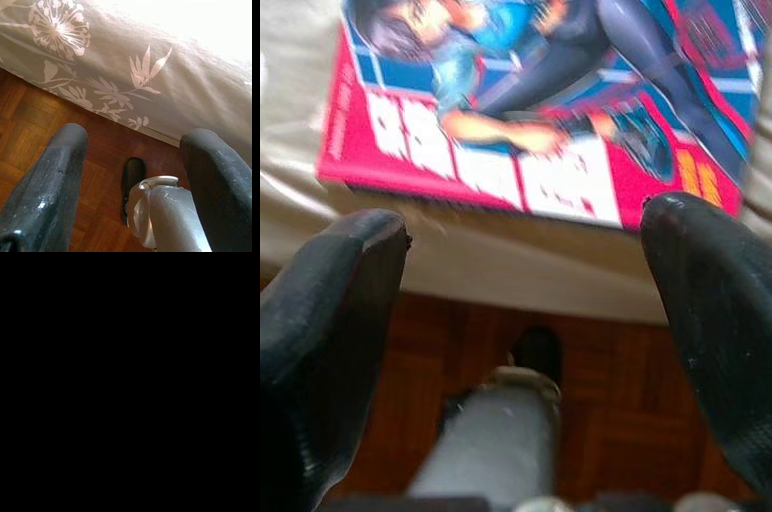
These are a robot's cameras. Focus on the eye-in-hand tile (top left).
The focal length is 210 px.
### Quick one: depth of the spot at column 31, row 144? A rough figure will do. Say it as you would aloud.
Sixty-nine centimetres.

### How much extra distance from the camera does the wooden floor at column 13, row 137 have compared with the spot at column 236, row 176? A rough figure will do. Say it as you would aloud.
Sixty-two centimetres.

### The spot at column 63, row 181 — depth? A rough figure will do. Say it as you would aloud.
Six centimetres.

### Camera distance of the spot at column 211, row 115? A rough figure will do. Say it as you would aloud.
Twenty-eight centimetres.

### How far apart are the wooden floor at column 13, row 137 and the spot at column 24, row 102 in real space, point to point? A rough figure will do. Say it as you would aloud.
Twelve centimetres.

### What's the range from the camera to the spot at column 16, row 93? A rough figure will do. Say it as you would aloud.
Seventy centimetres.

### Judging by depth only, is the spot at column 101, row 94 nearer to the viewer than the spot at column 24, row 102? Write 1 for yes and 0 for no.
1

